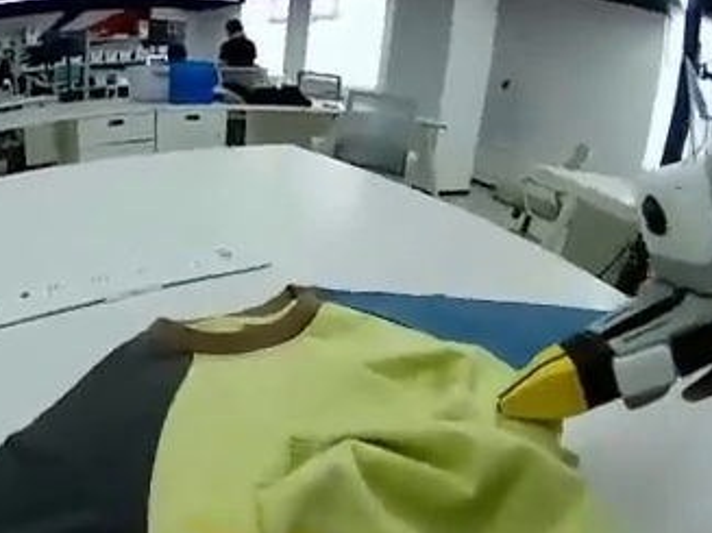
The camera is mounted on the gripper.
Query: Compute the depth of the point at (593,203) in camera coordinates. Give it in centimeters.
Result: Roughly 193.7 centimeters.
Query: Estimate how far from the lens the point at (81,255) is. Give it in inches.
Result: Around 16.0 inches.
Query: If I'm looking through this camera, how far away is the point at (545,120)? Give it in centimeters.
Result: About 470.6 centimeters.
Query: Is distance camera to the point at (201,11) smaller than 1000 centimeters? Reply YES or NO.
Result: YES.
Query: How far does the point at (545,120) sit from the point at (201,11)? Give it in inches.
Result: 205.5 inches or so.
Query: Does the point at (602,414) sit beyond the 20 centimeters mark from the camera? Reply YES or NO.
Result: YES.
